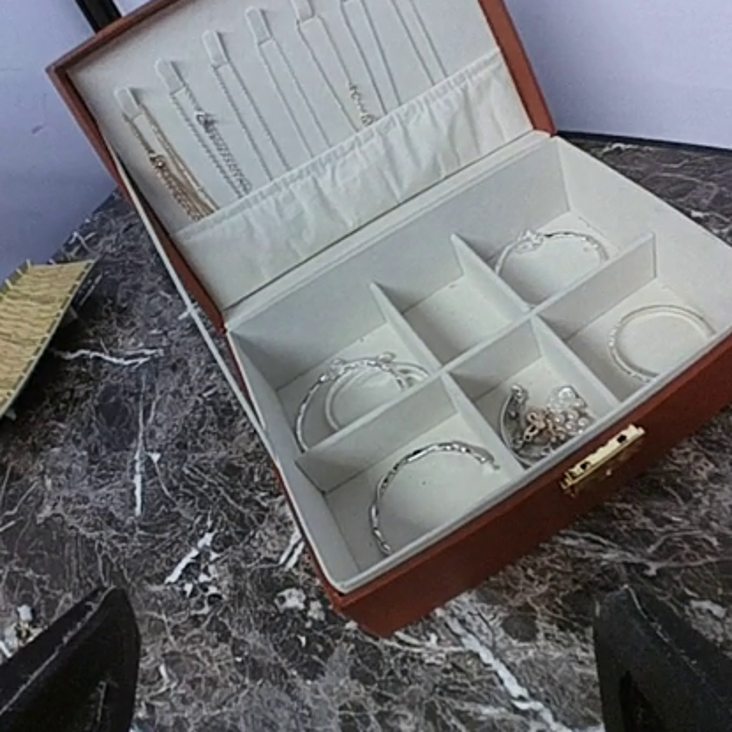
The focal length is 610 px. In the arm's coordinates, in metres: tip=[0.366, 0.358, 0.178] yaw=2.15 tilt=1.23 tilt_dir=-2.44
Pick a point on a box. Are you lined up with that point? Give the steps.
Box: pixel (441, 203)
Spot straight below the gripper: (498, 714)
Gap right in the image ≈ 0.009 m (as if seen from straight overhead; perspective puts the point's pixel left of the landing spot)
Gap up in the image ≈ 0.250 m
Image right, in the arm's axes = (cos(yaw), sin(yaw)) = (cos(2.15), sin(2.15)) = (-0.547, 0.837)
Image up, in the arm's axes = (-sin(yaw), cos(yaw)) = (-0.837, -0.547)
Move = gap right × image right + gap up × image up = 0.009 × (-0.547, 0.837) + 0.250 × (-0.837, -0.547) = (-0.214, -0.129) m
New position = tip + move = (0.366, 0.358) + (-0.214, -0.129) = (0.152, 0.229) m
Length of the move = √((-0.214)² + (-0.129)²) = 0.250 m
Lined up (within 0.02 m)? 0.250 ≥ 0.02, so no
